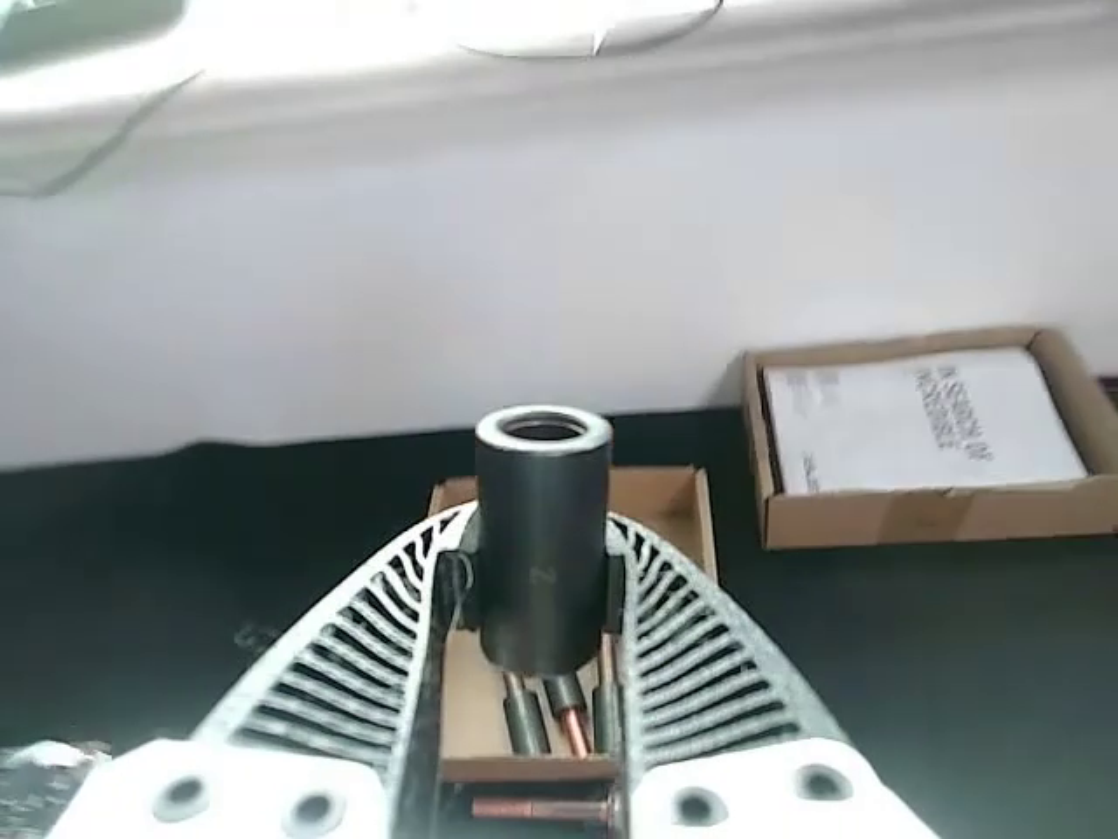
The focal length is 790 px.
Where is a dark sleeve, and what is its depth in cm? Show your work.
Pixel: (544, 479)
Opposite edges: (544, 406), (544, 677)
Apparent size = 677 − 406 = 271 px
Real size ≈ 4.1 cm
Distance from the camera = focal length × real size / apparent size = 790 × 4.1 / 271 = 12.0 cm
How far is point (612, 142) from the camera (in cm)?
37.4
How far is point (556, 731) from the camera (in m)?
0.388
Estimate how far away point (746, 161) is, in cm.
38.0
